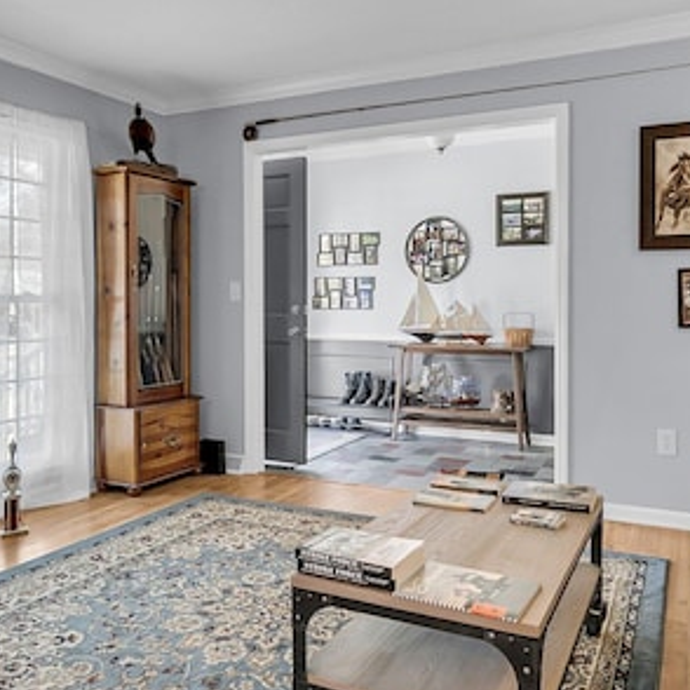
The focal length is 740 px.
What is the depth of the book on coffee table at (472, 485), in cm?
256.4
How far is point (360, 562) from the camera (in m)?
1.723
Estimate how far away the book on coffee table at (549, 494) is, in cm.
239.9
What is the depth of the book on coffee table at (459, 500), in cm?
238.1
